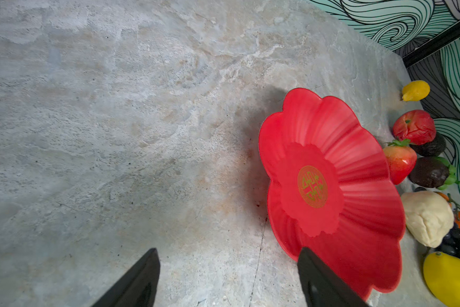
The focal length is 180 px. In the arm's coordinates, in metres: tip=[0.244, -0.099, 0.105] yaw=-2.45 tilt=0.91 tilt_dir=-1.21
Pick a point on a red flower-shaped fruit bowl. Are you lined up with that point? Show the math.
Red flower-shaped fruit bowl: at (335, 206)
Where the gripper would land, going straight down: (189, 243)
Offset right in the image ≈ 0.226 m
Offset up in the image ≈ 0.043 m
Image right, in the arm's axes = (cos(yaw), sin(yaw)) = (cos(-2.45), sin(-2.45)) = (-0.770, -0.638)
Image up, in the arm's axes = (-sin(yaw), cos(yaw)) = (0.638, -0.770)
Move = offset right · image right + offset up · image up = 0.226 · (-0.770, -0.638) + 0.043 · (0.638, -0.770) = (-0.147, -0.177) m
Goal = tip + move = (0.244, -0.099) + (-0.147, -0.177) = (0.097, -0.276) m
Length of the move = √((-0.147)² + (-0.177)²) = 0.230 m
Lined up (within 0.02 m)? 0.230 ≥ 0.02, so no
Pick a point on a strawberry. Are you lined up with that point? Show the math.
Strawberry: at (400, 154)
Where the gripper would land, going straight down: (189, 243)
Offset right in the image ≈ 0.384 m
Offset up in the image ≈ 0.133 m
Image right, in the arm's axes = (cos(yaw), sin(yaw)) = (cos(-2.45), sin(-2.45)) = (-0.770, -0.638)
Image up, in the arm's axes = (-sin(yaw), cos(yaw)) = (0.638, -0.770)
Move = offset right · image right + offset up · image up = 0.384 · (-0.770, -0.638) + 0.133 · (0.638, -0.770) = (-0.211, -0.347) m
Goal = tip + move = (0.244, -0.099) + (-0.211, -0.347) = (0.033, -0.446) m
Length of the move = √((-0.211)² + (-0.347)²) = 0.406 m
Lined up (within 0.02 m)? 0.406 ≥ 0.02, so no
